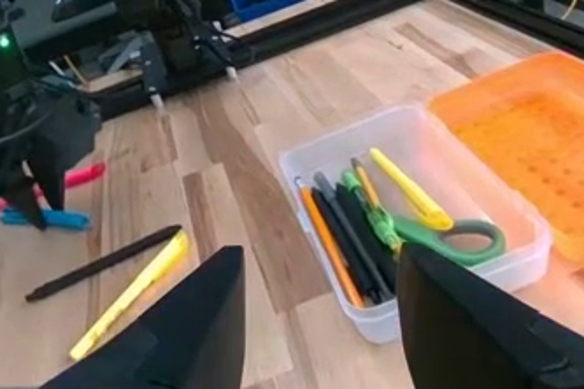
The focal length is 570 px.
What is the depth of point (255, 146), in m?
0.593
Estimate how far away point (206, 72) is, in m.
0.762
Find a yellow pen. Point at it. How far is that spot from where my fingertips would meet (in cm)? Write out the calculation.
Where the fingertips would meet: at (319, 264), depth ≈ 10.9 cm
Yellow pen: at (174, 253), depth ≈ 47.6 cm
Forward = object depth - fingertip depth = 47.6 - 10.9 = 36.7 cm
Right of the fingertips ≈ -8.6 cm
Down from the fingertips ≈ 5.3 cm
Total distance = √(forward² + right² + down²) = √(36.7² + (-8.6)² + 5.3²) = 38.1 cm
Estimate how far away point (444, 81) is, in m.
0.588
